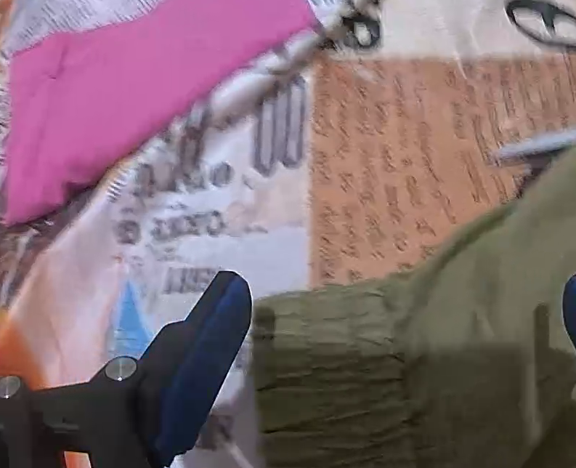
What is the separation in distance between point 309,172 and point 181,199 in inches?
2.80

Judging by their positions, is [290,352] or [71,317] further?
[71,317]

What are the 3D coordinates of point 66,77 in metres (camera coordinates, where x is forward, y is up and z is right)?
(0.310, 0.111, -0.184)

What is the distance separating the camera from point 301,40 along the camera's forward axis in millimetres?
226

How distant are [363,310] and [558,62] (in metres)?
0.201

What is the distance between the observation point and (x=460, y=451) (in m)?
0.121

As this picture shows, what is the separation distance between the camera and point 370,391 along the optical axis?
13.4 centimetres

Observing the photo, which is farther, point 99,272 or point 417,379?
point 99,272

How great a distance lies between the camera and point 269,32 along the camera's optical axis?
0.238m

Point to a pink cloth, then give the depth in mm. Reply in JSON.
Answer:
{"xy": [144, 68], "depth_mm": 280}

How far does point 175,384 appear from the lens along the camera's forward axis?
81mm

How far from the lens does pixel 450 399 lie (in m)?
0.129

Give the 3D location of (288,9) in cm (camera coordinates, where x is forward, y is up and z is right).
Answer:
(24.5, 13.3, -0.5)

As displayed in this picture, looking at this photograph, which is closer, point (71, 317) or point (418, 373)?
point (418, 373)

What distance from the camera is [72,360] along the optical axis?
0.219 m

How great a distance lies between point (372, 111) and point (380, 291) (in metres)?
0.118

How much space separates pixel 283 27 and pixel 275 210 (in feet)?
0.351

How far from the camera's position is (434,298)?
153 millimetres
